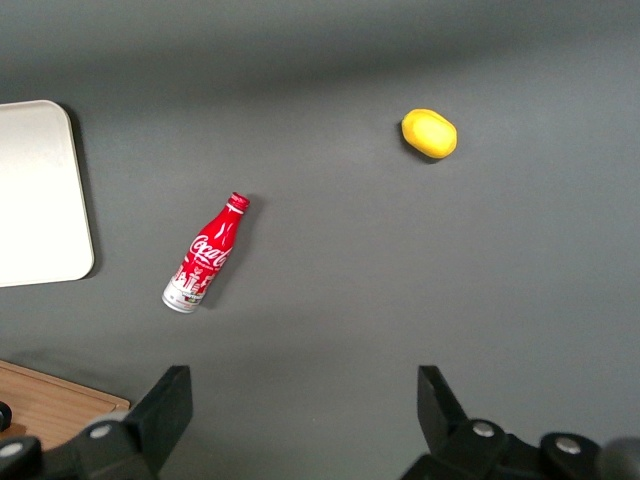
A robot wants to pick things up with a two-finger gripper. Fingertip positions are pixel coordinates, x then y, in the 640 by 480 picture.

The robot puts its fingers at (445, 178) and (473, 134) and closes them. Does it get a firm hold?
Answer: No

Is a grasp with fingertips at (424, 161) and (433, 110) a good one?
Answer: Yes

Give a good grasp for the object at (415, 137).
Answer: [[413, 156], [442, 112]]

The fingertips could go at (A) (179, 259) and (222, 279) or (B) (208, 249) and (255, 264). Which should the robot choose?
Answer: A

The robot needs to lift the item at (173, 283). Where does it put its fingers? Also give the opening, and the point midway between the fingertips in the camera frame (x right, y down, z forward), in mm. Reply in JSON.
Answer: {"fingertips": [[190, 238], [232, 263]], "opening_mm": 72, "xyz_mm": [-168, 16, 574]}

